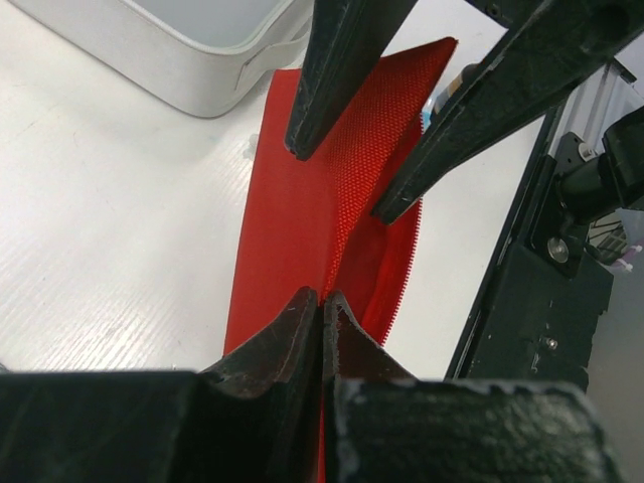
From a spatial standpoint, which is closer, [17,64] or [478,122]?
[478,122]

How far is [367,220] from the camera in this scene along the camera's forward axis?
16.1cm

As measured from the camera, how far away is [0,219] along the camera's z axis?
296mm

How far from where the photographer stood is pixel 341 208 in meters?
0.136

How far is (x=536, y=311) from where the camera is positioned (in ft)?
1.422

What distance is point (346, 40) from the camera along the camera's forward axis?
119 millimetres

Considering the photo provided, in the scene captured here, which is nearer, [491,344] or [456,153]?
[456,153]

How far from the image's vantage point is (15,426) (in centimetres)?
3.2

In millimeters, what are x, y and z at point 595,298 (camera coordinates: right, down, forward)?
(305, 63, 472)

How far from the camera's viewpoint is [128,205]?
12.94 inches

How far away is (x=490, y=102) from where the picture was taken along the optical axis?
106mm

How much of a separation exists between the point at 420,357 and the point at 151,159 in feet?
0.902

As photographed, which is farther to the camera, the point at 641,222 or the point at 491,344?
the point at 641,222

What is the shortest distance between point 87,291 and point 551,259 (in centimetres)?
43.7

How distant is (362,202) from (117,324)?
0.235 metres

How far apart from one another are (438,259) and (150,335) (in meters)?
0.259

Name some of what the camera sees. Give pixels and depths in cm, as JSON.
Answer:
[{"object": "red zip pouch", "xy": [298, 211], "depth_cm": 16.0}]

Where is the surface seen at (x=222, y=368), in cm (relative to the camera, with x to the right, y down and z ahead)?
(-1.8, 2.3, 8.0)
